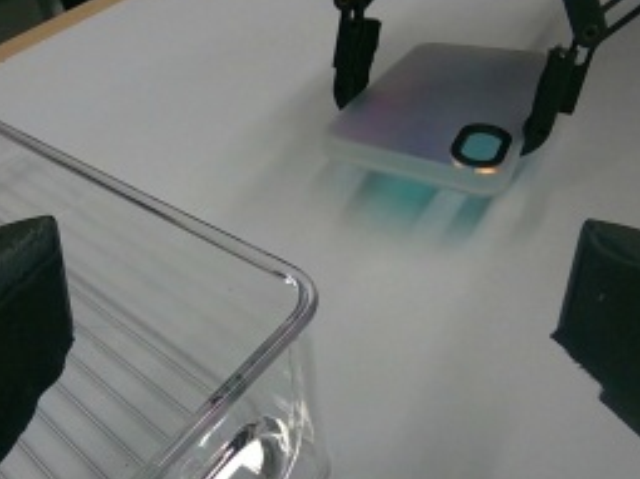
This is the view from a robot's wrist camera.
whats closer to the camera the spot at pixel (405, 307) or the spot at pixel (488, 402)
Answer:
the spot at pixel (488, 402)
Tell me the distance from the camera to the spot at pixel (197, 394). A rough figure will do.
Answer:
7 inches
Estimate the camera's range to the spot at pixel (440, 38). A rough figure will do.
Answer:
14 inches
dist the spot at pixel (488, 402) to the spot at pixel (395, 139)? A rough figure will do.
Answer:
5 inches
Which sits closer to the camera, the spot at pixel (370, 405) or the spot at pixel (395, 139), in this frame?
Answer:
the spot at pixel (370, 405)
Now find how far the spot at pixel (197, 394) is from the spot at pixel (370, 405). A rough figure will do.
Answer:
2 inches
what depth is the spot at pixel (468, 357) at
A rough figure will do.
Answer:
7 inches
